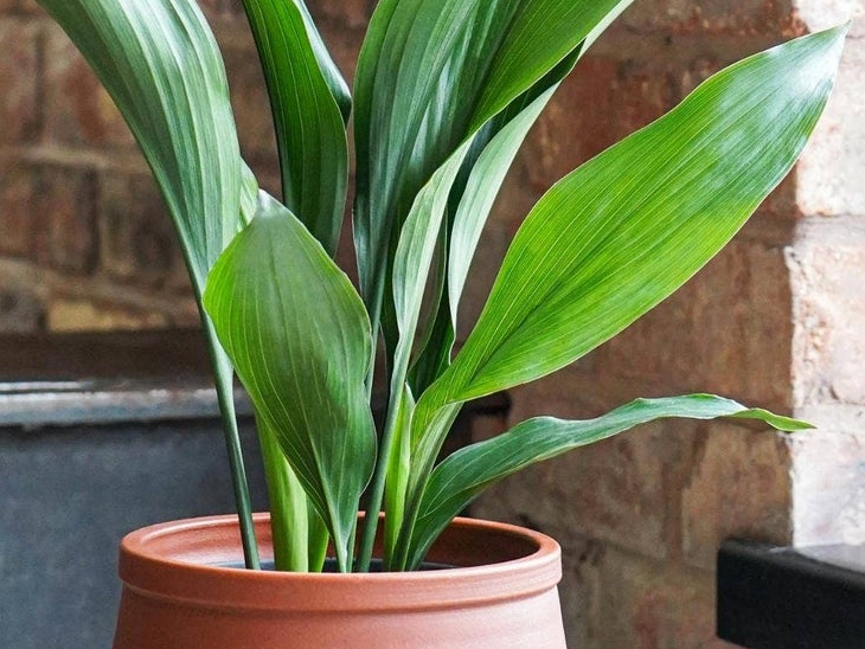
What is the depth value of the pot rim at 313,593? 132.9 centimetres
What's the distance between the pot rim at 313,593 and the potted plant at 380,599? 2.4 centimetres
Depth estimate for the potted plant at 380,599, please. 133.1 centimetres
